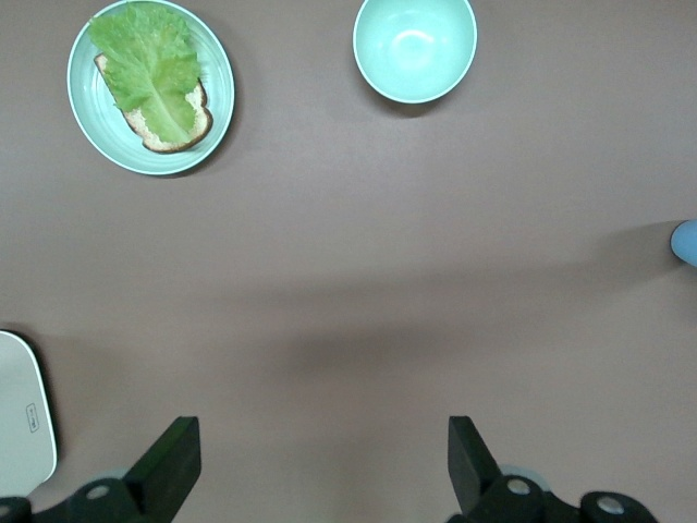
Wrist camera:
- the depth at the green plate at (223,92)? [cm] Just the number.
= 50.8
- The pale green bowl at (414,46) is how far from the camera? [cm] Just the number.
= 49.9
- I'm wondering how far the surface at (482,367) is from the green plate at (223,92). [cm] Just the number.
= 48.9
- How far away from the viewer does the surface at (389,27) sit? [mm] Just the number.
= 491
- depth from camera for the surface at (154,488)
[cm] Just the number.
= 11.7
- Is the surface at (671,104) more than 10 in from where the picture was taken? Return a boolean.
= true
